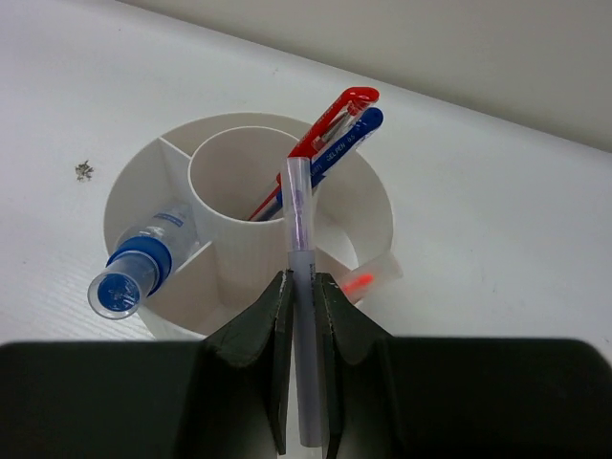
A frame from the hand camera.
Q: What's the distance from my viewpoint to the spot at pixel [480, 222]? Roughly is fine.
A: roughly 0.33 m
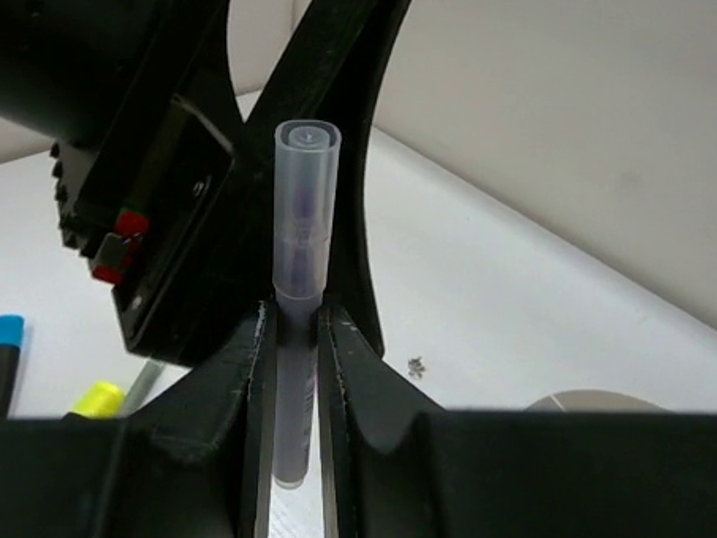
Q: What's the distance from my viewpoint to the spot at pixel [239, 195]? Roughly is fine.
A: roughly 0.13 m
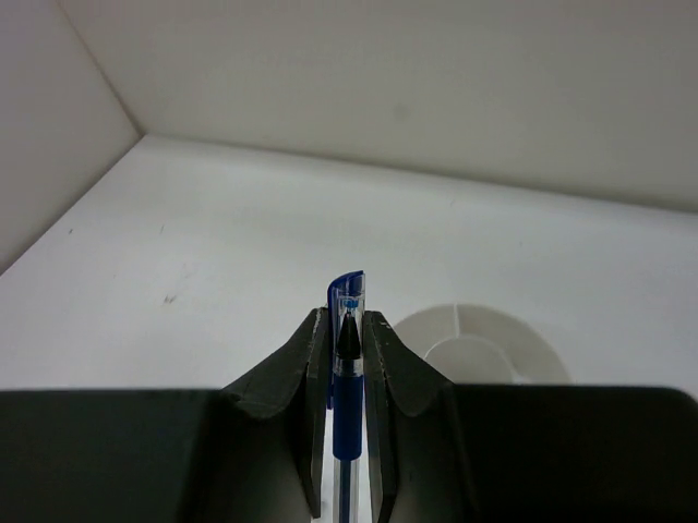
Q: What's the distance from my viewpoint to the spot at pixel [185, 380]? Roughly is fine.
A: roughly 0.45 m
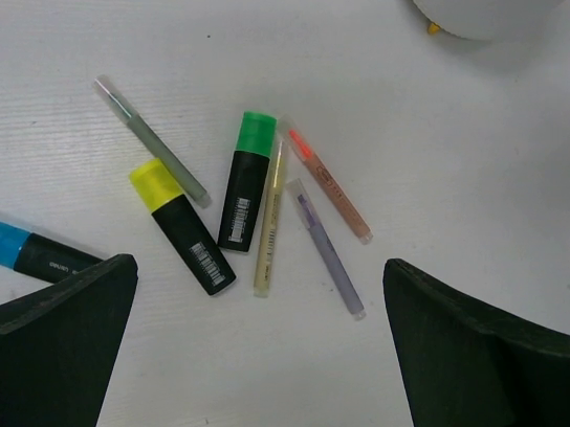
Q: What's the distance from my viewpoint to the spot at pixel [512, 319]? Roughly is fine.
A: roughly 0.09 m
